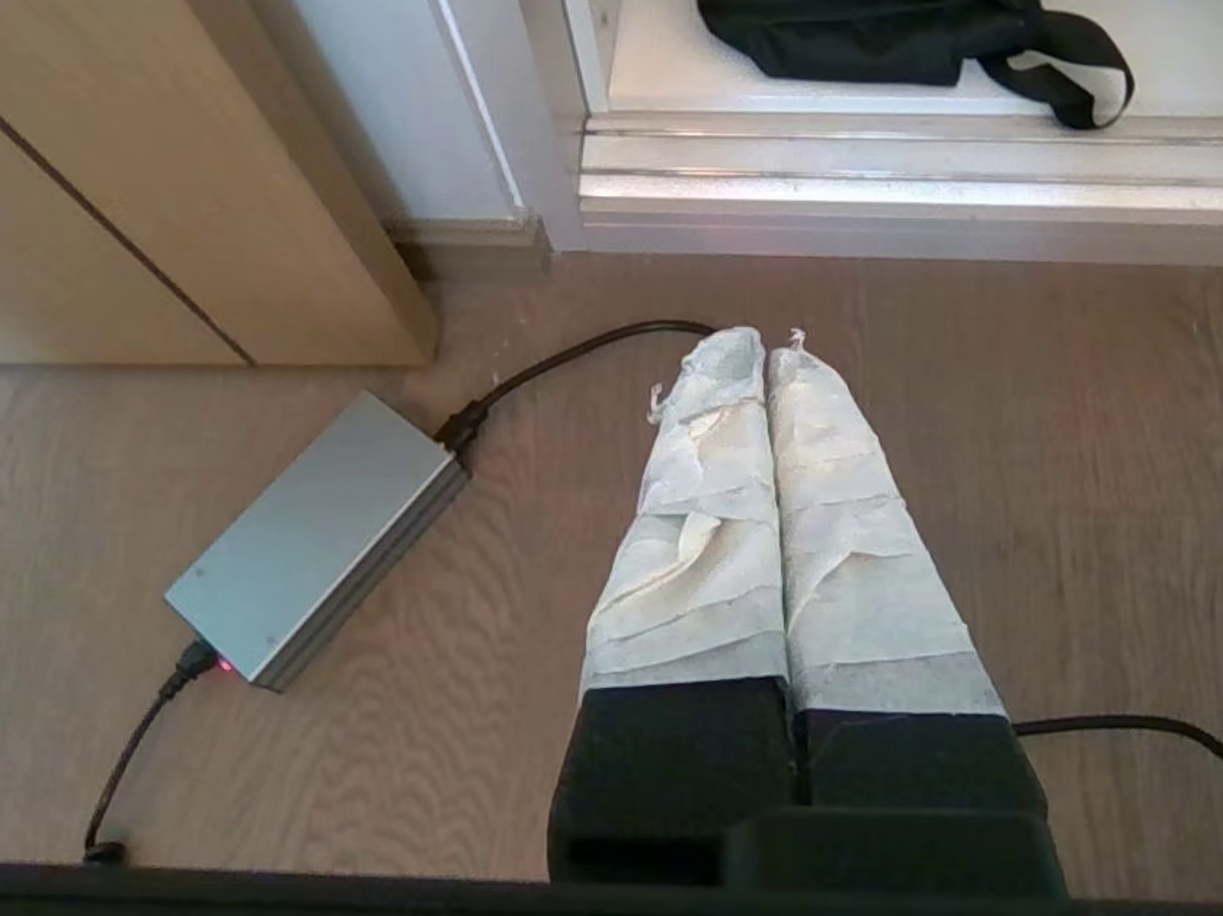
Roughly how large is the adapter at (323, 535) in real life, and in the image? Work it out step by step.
True size: about 21.6 cm
Edge pixels: (216, 649), (421, 433)
Apparent size = sqrt((421 - 216)^2 + (649 - 433)^2) = 298 px
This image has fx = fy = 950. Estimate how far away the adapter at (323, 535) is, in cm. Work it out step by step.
Depth = focal length * true size / apparent size = 950 * 21.6 / 298 = 68.9 cm
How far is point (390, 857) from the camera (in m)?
0.67
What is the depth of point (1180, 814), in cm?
64.6
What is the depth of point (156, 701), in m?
0.73
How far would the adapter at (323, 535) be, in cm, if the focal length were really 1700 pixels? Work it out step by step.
Depth = focal length * true size / apparent size = 1700 * 21.6 / 298 = 123.2 cm
